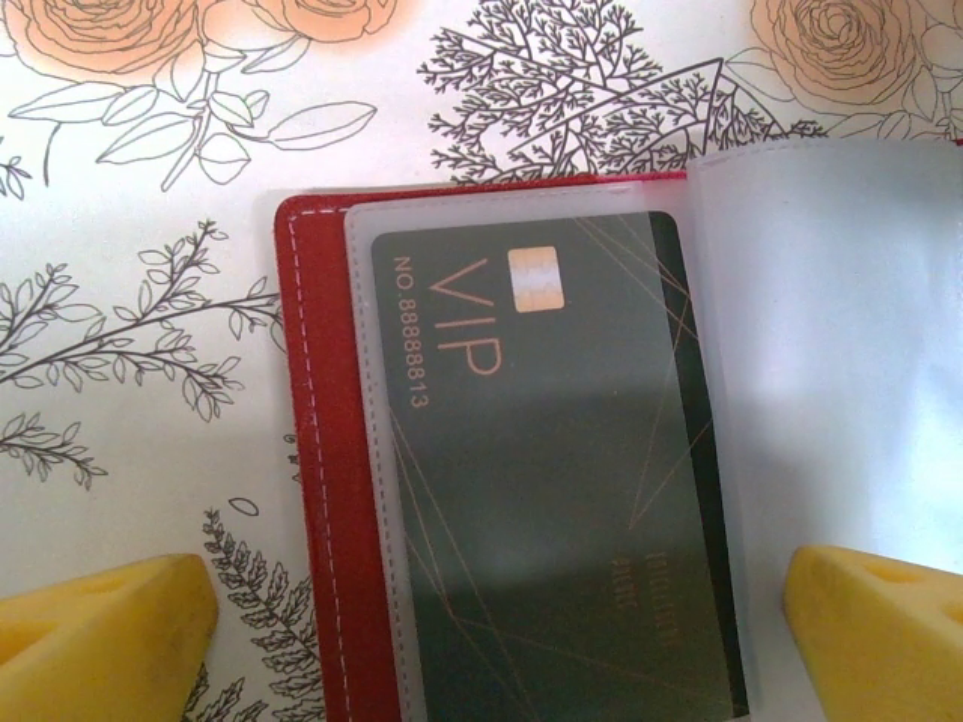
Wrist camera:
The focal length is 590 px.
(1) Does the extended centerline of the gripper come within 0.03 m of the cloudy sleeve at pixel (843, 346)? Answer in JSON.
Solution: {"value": false}
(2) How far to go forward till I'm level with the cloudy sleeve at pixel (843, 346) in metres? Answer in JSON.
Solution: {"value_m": 0.022}
